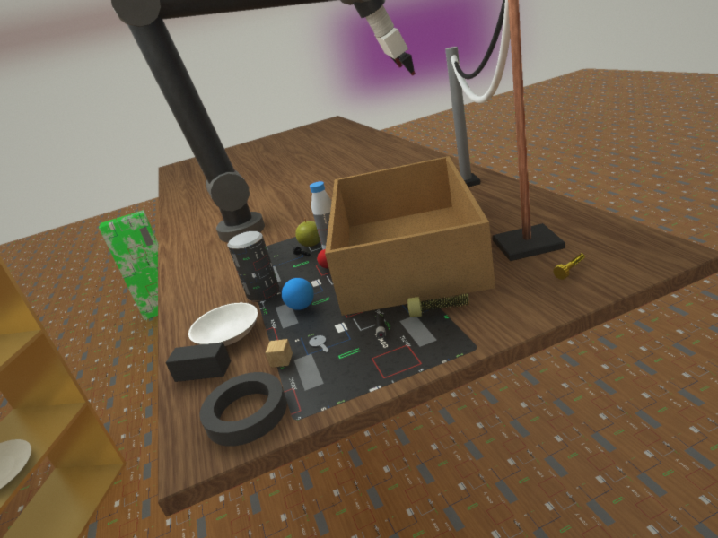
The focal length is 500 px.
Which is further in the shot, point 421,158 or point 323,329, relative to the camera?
point 421,158

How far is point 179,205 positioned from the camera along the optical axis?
1.643 metres

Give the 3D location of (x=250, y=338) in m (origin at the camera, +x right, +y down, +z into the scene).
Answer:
(-0.183, 0.118, 0.847)

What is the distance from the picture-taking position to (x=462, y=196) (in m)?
0.949

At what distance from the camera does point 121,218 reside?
8.256 ft

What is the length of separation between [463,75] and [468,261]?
0.484 m

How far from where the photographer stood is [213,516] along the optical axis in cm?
151.2

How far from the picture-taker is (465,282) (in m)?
0.821

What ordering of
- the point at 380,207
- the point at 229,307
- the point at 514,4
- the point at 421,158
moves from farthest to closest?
the point at 421,158
the point at 380,207
the point at 229,307
the point at 514,4

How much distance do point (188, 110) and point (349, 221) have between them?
437 mm

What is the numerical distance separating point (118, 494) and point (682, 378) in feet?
6.184

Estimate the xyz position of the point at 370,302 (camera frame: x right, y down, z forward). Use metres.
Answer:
(0.019, 0.056, 0.838)

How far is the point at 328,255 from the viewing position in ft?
2.611

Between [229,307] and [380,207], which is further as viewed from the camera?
[380,207]

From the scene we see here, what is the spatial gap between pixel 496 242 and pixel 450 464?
2.775 ft

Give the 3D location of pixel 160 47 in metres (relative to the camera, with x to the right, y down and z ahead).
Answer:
(-0.417, -0.465, 1.050)

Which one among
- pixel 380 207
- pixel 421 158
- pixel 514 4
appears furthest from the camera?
pixel 421 158

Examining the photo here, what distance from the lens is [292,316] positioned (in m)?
0.882

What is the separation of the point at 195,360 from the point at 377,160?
41.32 inches

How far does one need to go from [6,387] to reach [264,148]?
1.281 meters

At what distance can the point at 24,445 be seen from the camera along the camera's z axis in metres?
1.486

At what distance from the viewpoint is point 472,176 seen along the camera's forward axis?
1.269m
